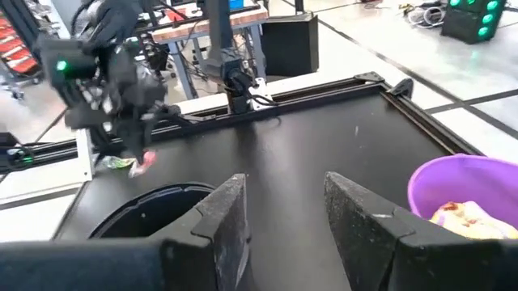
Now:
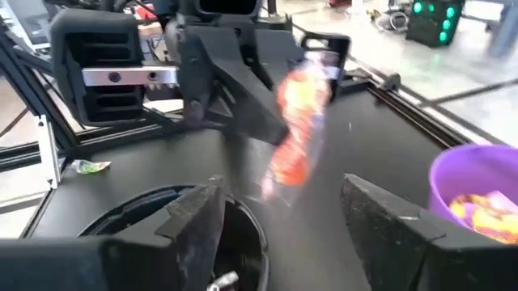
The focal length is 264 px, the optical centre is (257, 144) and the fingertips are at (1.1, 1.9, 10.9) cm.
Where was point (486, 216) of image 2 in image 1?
[457, 223]
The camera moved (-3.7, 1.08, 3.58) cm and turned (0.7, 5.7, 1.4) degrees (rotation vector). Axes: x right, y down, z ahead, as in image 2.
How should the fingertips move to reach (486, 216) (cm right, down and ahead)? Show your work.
Same point in image 1: (457, 223)
Lens distortion: small
Without the rotation = (457, 223) rotated by (-0.7, -5.7, -1.4) degrees = (421, 217)
Parallax in x = 421 - 486 = -65 px
Pixels from centre = 421 - 257 = 164 px
Depth = (focal length * move right - pixels from centre * move ahead) / parallax = (264 * (-3.7) - 164 * 3.58) / (-65) = (-976.8 - 587.12) / (-65) = -1563.92 / (-65) = 24.1 cm
Right of the camera ≈ 21.2 cm
Down from the camera ≈ 6.7 cm
Offset = (right, down, depth) - fingertips = (21.2, 6.7, 24.1) - (1.1, 1.9, 10.9) = (20.1, 4.8, 13.2) cm
Would the fingertips close on that exact spot? no
